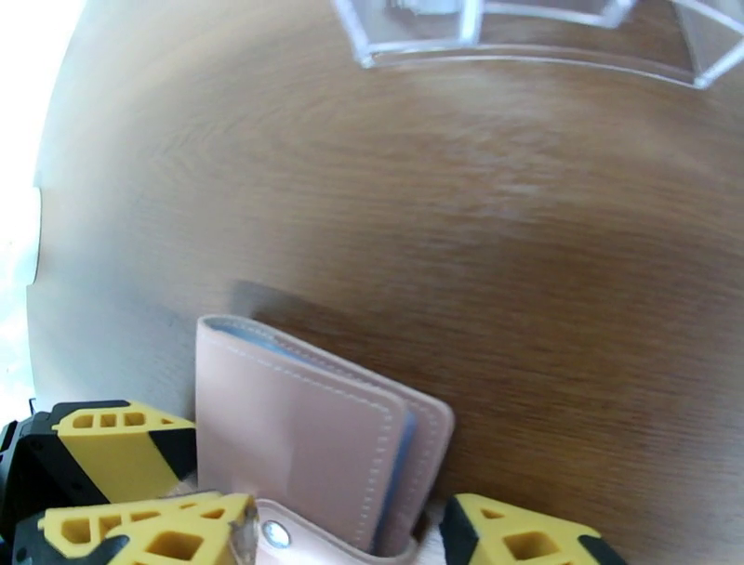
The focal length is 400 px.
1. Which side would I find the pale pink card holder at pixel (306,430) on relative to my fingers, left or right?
left
